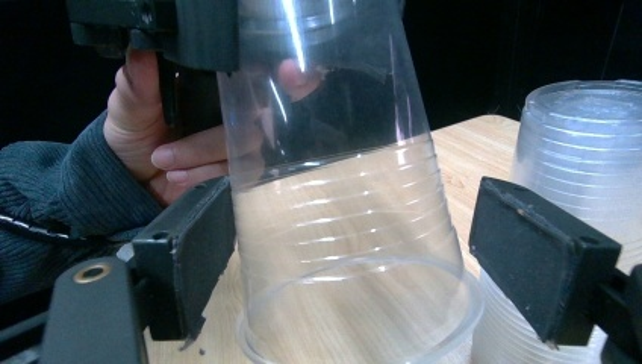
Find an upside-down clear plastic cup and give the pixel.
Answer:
(341,228)

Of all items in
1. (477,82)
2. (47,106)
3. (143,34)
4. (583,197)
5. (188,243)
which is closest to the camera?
(188,243)

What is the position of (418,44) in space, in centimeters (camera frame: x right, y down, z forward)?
(32.6, -45.4, 108.9)

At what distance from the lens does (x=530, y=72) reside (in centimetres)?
129.8

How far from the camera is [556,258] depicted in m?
0.067

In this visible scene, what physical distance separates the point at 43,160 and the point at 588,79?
5.048 feet

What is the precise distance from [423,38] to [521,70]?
49.0cm

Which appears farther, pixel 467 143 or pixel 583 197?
pixel 467 143

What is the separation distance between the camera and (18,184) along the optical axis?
7.94 inches

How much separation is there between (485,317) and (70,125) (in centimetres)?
97.0

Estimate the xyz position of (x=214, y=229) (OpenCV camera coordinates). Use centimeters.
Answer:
(-2.7, 1.2, 8.4)

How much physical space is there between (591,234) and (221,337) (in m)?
0.280

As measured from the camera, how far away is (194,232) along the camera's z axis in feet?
0.243

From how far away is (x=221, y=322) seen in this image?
0.290 m

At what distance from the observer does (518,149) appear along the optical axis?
0.477 ft

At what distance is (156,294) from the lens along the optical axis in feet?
0.225

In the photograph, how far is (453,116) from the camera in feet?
4.322

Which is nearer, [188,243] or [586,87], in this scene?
[188,243]
